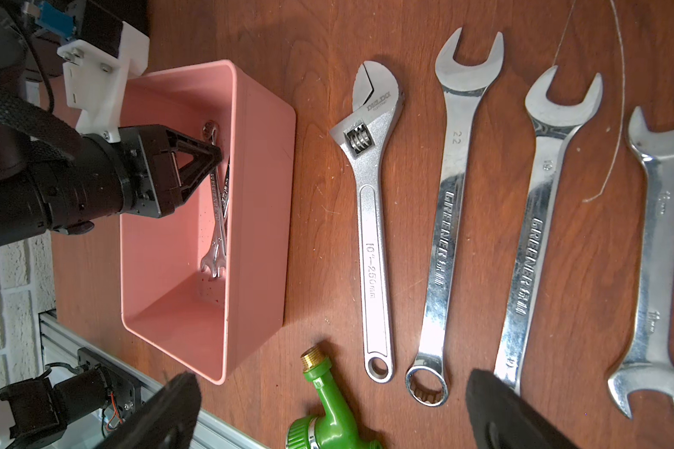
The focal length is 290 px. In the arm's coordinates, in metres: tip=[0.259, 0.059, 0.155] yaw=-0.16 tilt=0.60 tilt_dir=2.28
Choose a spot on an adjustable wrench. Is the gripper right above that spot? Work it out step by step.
Adjustable wrench: pixel (361, 134)
Where the gripper would land: (424, 285)
Gap right in the image ≈ -0.052 m
Gap up in the image ≈ 0.108 m
Image right, in the arm's axes = (cos(yaw), sin(yaw)) = (cos(-0.16), sin(-0.16)) = (0.987, -0.159)
Image up, in the arm's axes = (-sin(yaw), cos(yaw)) = (0.159, 0.987)
Move = gap right × image right + gap up × image up = -0.052 × (0.987, -0.159) + 0.108 × (0.159, 0.987) = (-0.034, 0.115) m
New position = tip + move = (0.259, 0.059) + (-0.034, 0.115) = (0.225, 0.174) m
Distance to move = √((-0.034)² + 0.115²) = 0.120 m
Lined up (within 0.02 m)? 0.120 ≥ 0.02, so no
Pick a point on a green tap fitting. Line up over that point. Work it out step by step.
Green tap fitting: pixel (318, 436)
Where the gripper would land: (424, 285)
Gap right in the image ≈ -0.084 m
Gap up in the image ≈ -0.136 m
Image right, in the arm's axes = (cos(yaw), sin(yaw)) = (cos(-0.16), sin(-0.16)) = (0.987, -0.159)
Image up, in the arm's axes = (-sin(yaw), cos(yaw)) = (0.159, 0.987)
Move = gap right × image right + gap up × image up = -0.084 × (0.987, -0.159) + (-0.136) × (0.159, 0.987) = (-0.105, -0.121) m
New position = tip + move = (0.259, 0.059) + (-0.105, -0.121) = (0.154, -0.062) m
Distance to move = √((-0.105)² + (-0.121)²) = 0.160 m
Lined up to begin with (within 0.02 m)? 0.160 ≥ 0.02, so no
